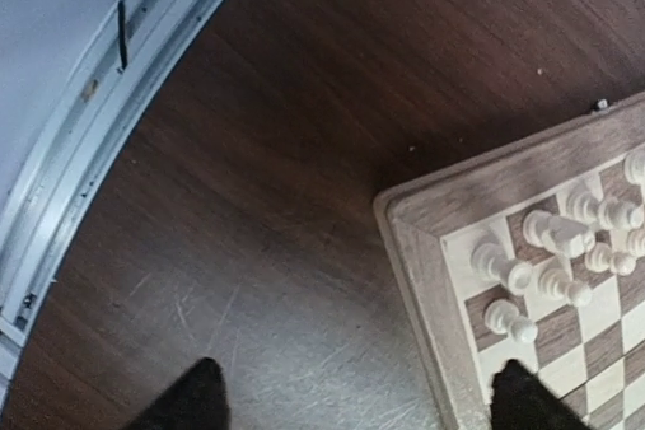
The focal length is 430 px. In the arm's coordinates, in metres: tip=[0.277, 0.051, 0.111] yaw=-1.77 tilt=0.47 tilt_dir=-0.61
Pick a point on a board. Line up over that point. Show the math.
Board: pixel (641, 360)
Spot straight below the gripper: (315, 277)
Error right in the image ≈ 0.201 m
Error up in the image ≈ -0.072 m
Image right, in the arm's axes = (cos(yaw), sin(yaw)) = (cos(-1.77), sin(-1.77)) = (-0.198, -0.980)
Image up, in the arm's axes = (-sin(yaw), cos(yaw)) = (0.980, -0.198)
Move = error right × image right + error up × image up = 0.201 × (-0.198, -0.980) + (-0.072) × (0.980, -0.198) = (-0.110, -0.183) m
New position = tip + move = (0.277, 0.051) + (-0.110, -0.183) = (0.167, -0.132) m
Length of the move = √((-0.110)² + (-0.183)²) = 0.214 m
Already lined up (within 0.02 m)? 0.214 ≥ 0.02, so no
